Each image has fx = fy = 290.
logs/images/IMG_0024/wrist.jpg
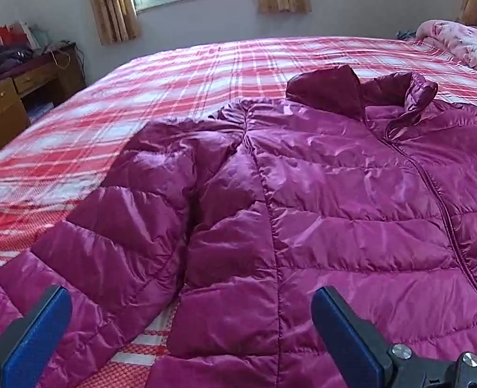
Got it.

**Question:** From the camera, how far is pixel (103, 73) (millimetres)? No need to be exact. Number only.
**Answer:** 2049

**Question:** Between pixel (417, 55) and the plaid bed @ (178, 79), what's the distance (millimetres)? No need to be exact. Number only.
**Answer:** 797

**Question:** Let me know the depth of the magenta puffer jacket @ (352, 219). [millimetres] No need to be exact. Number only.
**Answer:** 181

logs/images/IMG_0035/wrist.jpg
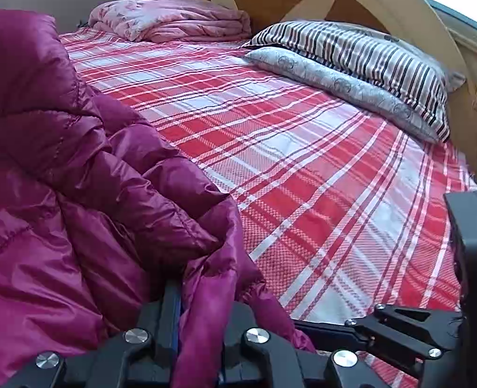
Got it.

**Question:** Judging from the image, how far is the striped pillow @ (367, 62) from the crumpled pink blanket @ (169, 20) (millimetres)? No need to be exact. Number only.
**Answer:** 634

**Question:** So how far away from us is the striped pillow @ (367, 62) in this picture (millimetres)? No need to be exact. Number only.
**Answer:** 605

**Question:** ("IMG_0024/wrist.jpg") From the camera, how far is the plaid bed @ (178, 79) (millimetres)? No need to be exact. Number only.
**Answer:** 676

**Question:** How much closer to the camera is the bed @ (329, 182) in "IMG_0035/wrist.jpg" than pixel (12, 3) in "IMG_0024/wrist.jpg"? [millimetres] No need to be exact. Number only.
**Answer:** 1215

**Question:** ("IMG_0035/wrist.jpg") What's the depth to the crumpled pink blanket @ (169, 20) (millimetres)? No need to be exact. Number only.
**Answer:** 826

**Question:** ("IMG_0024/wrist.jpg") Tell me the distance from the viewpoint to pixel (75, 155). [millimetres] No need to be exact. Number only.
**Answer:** 389

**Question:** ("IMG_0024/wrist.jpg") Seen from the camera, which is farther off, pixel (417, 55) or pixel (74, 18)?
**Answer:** pixel (74, 18)

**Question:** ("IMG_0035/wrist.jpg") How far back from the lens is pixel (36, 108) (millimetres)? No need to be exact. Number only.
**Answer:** 112

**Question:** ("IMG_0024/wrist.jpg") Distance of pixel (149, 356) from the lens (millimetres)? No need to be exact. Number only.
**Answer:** 145

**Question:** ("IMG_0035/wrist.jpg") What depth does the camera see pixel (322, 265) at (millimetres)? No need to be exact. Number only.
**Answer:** 229

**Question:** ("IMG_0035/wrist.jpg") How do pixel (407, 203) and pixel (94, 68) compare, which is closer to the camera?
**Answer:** pixel (407, 203)

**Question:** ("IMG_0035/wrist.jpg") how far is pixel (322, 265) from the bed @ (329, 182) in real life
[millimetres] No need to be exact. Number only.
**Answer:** 124

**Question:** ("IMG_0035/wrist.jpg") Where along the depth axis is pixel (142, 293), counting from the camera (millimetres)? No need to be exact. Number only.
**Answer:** 115

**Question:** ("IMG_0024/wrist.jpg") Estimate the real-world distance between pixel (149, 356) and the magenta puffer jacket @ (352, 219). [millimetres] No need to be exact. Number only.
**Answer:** 152

